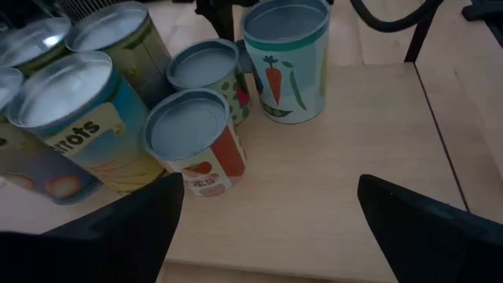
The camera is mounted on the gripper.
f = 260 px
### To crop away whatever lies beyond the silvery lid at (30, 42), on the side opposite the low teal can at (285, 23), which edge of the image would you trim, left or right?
Left.

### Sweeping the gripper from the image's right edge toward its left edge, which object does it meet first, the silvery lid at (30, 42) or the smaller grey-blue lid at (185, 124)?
The smaller grey-blue lid.

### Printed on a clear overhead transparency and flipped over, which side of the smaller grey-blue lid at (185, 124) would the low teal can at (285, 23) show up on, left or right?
Left.

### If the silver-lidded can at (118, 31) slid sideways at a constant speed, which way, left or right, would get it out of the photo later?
Right.

